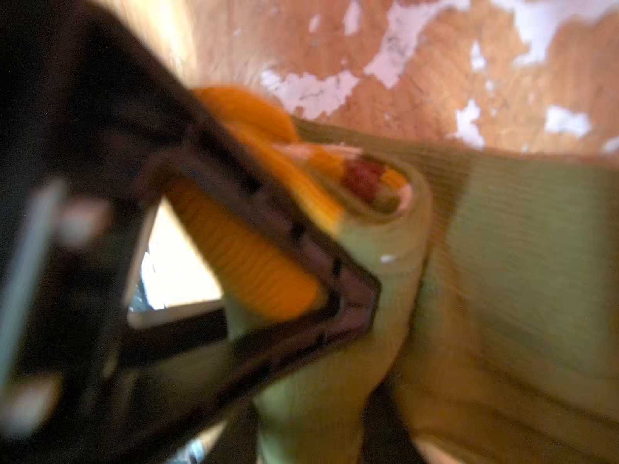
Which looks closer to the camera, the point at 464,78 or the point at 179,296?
the point at 464,78

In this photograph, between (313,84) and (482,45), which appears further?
(313,84)

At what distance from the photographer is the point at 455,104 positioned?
3.03 inches

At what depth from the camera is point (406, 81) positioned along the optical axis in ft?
0.266

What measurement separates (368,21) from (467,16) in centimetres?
2.9

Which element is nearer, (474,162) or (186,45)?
(474,162)

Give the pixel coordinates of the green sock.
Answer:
(532,241)

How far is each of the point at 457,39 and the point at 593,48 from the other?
31mm

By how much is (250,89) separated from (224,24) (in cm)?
2.6

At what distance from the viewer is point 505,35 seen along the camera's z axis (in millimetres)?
69

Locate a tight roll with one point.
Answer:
(388, 209)

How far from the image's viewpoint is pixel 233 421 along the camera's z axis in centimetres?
6.8

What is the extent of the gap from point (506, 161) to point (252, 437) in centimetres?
10.3

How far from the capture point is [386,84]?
0.274 feet

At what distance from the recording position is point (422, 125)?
8.2 centimetres

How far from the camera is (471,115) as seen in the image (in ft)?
0.249

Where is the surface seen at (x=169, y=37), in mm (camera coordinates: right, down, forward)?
(-63, -83, 116)

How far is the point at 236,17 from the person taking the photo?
101mm

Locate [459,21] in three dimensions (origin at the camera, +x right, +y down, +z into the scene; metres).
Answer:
(0.043, -0.057, 0.073)
